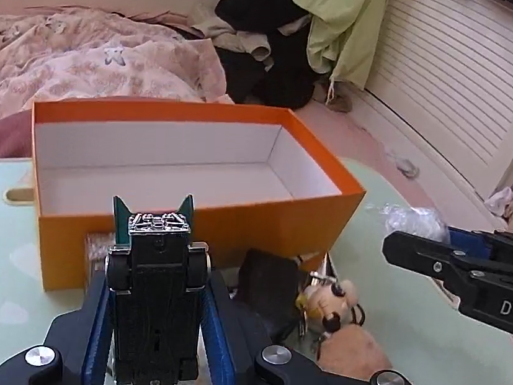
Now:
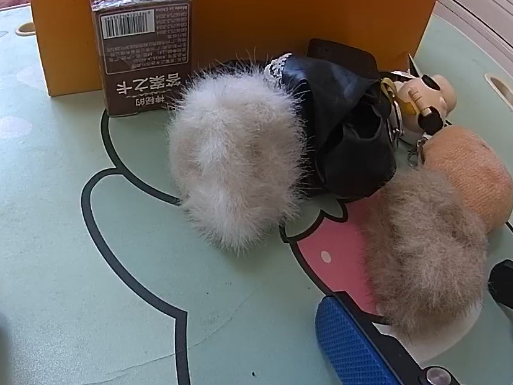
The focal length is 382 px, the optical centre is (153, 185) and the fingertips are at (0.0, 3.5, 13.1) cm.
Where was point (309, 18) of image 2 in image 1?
[249, 239]
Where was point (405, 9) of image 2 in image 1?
[328, 217]
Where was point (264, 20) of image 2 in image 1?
[214, 244]
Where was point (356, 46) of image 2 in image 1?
[284, 255]
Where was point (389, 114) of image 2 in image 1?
[298, 325]
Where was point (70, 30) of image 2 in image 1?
[67, 254]
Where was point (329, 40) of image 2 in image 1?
[262, 251]
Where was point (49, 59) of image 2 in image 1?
[48, 267]
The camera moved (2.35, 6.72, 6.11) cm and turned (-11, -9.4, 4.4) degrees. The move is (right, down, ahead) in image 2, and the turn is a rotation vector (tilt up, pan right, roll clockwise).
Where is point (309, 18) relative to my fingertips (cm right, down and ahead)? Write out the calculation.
In image 1: (249, 239)
Lens distortion: too large to triangulate
Depth by eye ~ 17.1 cm
Right of the camera ~ 8.0 cm
Down from the camera ~ -8.6 cm
Offset = (right, down, depth) - fingertips = (8.0, -8.6, 17.1) - (0.0, 3.5, 13.1) = (8.0, -12.1, 4.0) cm
Between the fingers? no
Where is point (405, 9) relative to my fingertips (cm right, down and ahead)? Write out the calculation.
In image 1: (328, 217)
Lens distortion: too large to triangulate
Depth by eye ~ 17.3 cm
Right of the camera ~ 15.0 cm
Down from the camera ~ -10.5 cm
Offset = (right, down, depth) - fingertips = (15.0, -10.5, 17.3) - (0.0, 3.5, 13.1) = (15.0, -14.0, 4.2) cm
Between the fingers? no
